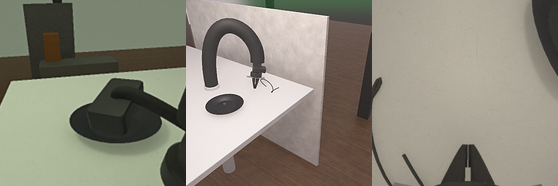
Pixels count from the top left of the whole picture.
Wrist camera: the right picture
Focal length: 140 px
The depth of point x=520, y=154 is 15.6cm.
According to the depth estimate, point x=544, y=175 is 16.8cm from the camera.
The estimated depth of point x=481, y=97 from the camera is 14.3cm.
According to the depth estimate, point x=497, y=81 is 14.6cm from the camera.
